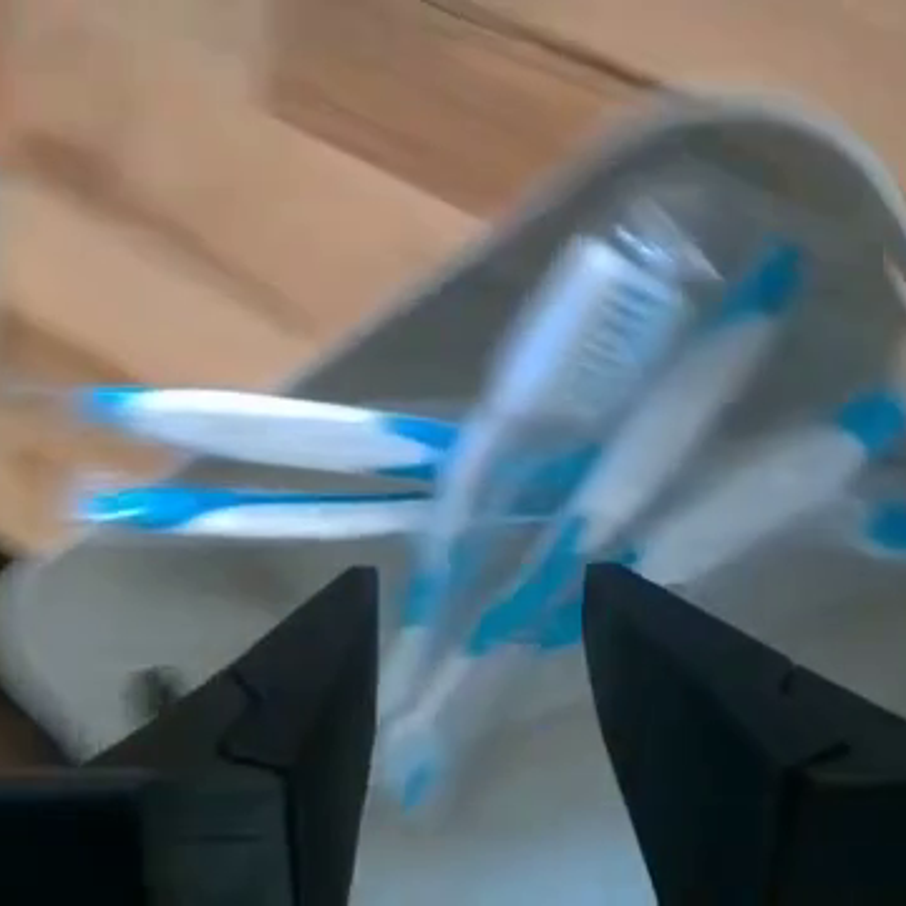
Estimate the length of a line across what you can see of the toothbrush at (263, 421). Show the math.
Real span ~ 1.3 cm
Edges: (259, 461), (267, 396)
Span in the image = sqrt((267 - 259)**2 + (461 - 396)**2) = 65 px
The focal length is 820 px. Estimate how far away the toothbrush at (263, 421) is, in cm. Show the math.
Depth = focal length * real span / span in the image = 820 * 1.3 / 65 = 16.4 cm
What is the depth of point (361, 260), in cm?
20.7
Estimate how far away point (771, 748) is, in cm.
6.1
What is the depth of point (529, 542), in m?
0.17
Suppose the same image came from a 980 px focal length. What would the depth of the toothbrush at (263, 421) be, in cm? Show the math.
Depth = focal length * real span / span in the image = 980 * 1.3 / 65 = 19.6 cm
